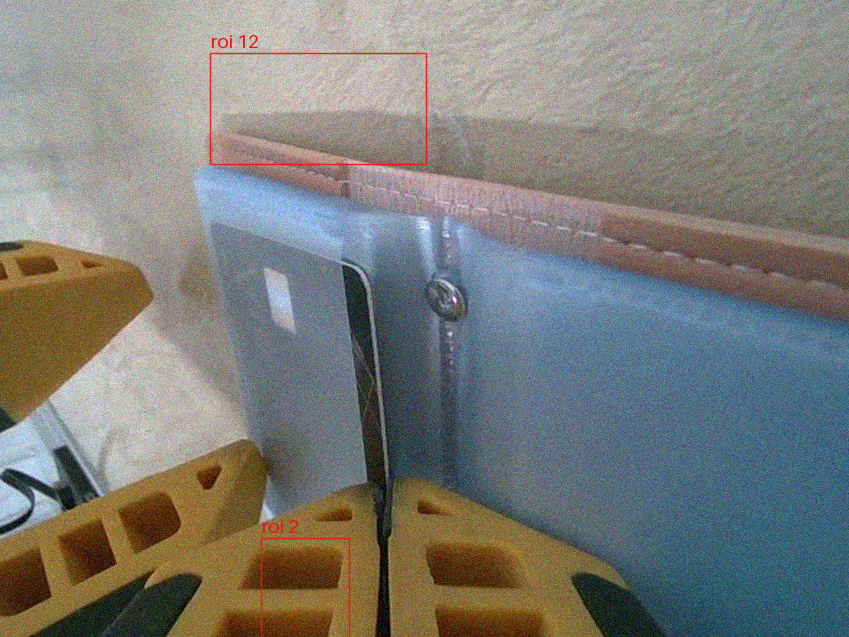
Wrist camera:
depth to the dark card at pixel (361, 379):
9.7 cm
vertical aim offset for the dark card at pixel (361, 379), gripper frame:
up 1.7 cm
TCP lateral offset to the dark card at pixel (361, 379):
left 0.5 cm
